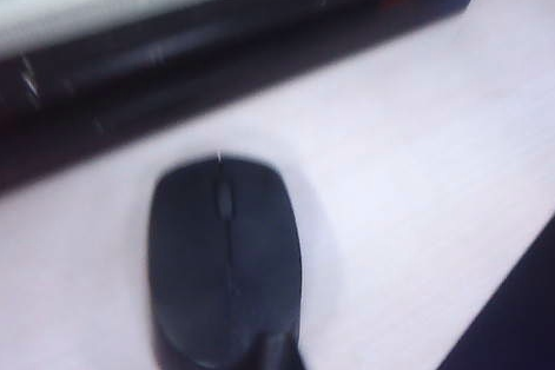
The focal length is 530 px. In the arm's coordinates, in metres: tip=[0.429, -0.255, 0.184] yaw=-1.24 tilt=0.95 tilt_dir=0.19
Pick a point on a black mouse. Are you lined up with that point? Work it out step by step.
Black mouse: pixel (225, 272)
Where the gripper would land, going straight down: (233, 358)
Offset right in the image ≈ -0.008 m
Offset up in the image ≈ 0.029 m
Image right, in the arm's axes = (cos(yaw), sin(yaw)) = (cos(-1.24), sin(-1.24)) = (0.325, -0.946)
Image up, in the arm's axes = (-sin(yaw), cos(yaw)) = (0.946, 0.325)
Move = offset right * image right + offset up * image up = -0.008 * (0.325, -0.946) + 0.029 * (0.946, 0.325) = (0.025, 0.017) m
Target = tip + move = (0.429, -0.255) + (0.025, 0.017) = (0.454, -0.238) m
Length of the move = sqrt(0.025^2 + 0.017^2) = 0.030 m
Lined up (within 0.02 m)? 0.030 >= 0.02, so no
